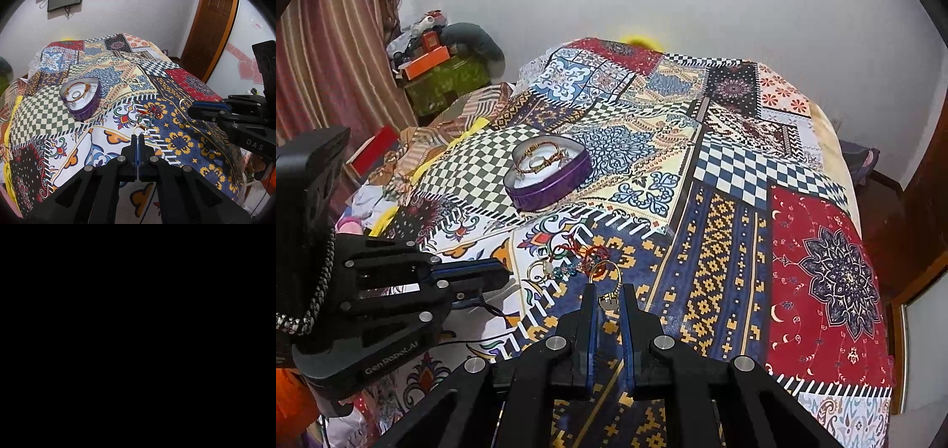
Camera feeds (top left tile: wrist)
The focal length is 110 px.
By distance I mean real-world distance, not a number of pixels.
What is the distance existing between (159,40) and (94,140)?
1.89 meters

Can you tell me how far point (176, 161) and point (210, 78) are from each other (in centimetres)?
129.5

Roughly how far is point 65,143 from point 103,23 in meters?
1.40

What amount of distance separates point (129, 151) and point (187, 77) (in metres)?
0.32

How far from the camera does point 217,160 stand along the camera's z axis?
0.10m

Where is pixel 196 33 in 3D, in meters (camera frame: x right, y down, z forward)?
(1.067, -1.414, 1.320)

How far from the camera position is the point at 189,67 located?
68.72 inches

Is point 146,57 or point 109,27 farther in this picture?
point 109,27

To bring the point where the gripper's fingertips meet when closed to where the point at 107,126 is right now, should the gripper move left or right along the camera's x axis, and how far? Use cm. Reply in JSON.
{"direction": "left", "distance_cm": 4.6}

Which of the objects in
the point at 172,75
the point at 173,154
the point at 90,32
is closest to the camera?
the point at 173,154

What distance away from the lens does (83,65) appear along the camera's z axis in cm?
39.1

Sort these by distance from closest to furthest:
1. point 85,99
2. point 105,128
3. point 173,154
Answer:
point 173,154 < point 105,128 < point 85,99

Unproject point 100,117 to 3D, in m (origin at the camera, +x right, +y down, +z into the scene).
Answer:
(-0.070, 0.011, 0.188)

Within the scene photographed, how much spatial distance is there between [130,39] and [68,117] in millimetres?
639

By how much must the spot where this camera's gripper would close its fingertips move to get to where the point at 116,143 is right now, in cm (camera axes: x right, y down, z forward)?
(-2.9, 0.9, 0.7)

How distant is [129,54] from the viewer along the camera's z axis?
417mm

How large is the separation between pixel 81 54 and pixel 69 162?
534 mm

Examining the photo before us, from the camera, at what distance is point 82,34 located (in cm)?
90.3

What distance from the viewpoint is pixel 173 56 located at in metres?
1.92

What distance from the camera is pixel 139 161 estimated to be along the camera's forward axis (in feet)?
0.27

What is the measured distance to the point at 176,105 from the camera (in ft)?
0.63

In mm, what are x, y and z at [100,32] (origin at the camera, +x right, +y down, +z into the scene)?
(-477, -991, 1002)

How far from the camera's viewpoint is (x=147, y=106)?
189mm

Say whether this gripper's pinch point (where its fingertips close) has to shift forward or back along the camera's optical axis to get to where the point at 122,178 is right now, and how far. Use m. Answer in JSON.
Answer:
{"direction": "back", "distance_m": 0.065}

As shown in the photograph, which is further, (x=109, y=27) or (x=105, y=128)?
(x=109, y=27)

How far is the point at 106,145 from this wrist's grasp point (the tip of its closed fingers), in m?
0.04

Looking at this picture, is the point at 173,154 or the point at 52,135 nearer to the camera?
the point at 173,154
